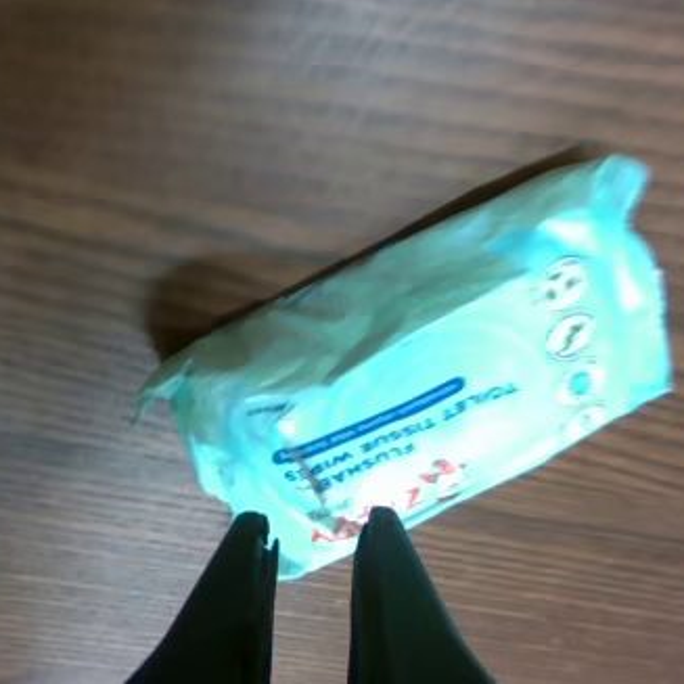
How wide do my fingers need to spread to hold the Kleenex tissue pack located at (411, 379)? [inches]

roughly 2.6in

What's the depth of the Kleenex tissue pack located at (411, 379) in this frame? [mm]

roughly 156mm

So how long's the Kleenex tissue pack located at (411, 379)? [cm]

roughly 12.0cm

